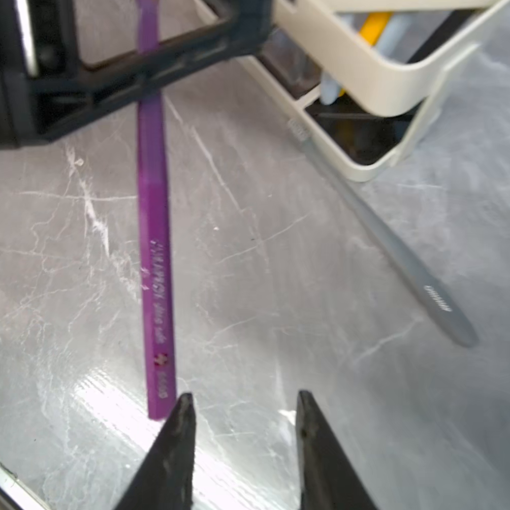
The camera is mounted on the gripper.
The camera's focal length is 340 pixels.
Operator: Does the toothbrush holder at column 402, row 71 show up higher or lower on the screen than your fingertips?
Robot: Higher
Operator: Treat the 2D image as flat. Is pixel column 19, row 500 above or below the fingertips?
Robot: Below
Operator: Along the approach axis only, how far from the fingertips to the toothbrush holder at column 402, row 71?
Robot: 99 mm
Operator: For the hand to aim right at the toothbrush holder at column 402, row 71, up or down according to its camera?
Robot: Up
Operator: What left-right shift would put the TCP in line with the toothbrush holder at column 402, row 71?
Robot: Right: 67 mm
